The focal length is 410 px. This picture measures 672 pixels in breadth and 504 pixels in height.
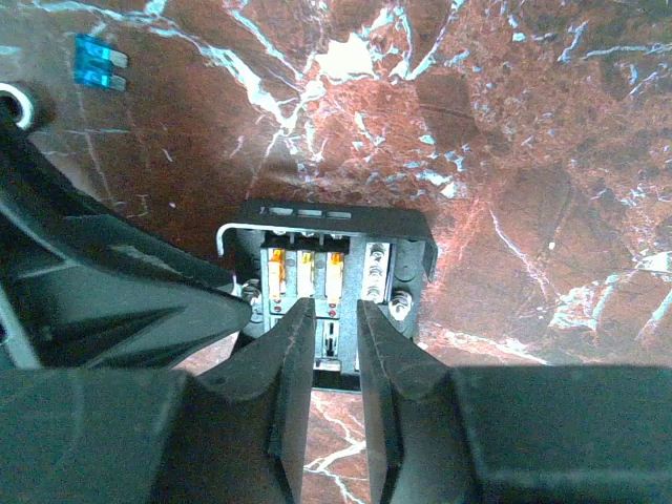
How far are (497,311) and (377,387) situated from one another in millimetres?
159

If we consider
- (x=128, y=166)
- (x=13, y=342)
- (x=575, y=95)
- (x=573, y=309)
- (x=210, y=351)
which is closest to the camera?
(x=13, y=342)

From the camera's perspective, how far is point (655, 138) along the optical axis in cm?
16.6

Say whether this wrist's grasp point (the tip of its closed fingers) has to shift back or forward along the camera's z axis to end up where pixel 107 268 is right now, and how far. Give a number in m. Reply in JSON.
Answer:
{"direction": "back", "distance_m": 0.026}

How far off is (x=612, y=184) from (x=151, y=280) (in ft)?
0.621

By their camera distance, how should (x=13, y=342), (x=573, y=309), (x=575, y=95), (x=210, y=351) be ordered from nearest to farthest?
(x=13, y=342)
(x=575, y=95)
(x=573, y=309)
(x=210, y=351)

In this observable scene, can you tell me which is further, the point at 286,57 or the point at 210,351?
the point at 210,351

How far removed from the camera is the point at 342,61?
0.161 metres

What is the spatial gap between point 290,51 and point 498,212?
0.112 m

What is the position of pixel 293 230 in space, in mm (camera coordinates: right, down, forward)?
(-18, -10, 160)

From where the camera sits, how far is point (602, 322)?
0.683 ft

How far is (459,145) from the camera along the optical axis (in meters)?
0.172

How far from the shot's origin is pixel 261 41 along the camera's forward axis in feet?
0.521

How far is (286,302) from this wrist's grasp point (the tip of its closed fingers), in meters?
0.039

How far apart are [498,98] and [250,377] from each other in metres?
0.146

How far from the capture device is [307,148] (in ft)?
0.580

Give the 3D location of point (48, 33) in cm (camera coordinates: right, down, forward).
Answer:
(-11.5, -8.8, 16.2)

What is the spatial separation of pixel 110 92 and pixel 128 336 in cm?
10.2

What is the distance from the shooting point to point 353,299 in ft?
0.592

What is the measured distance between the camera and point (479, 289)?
0.203m

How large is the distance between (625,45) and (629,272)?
0.101 m

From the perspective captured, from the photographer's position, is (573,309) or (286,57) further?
(573,309)

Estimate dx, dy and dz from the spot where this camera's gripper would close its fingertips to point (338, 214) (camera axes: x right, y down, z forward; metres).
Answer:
(0.006, -0.035, 0.027)

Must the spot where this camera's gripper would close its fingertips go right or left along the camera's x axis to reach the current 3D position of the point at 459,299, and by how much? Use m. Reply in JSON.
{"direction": "right", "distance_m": 0.066}

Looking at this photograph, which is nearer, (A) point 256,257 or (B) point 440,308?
(A) point 256,257

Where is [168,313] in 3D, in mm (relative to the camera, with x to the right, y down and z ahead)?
(-64, 22, 153)

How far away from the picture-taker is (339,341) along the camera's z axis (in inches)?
7.55
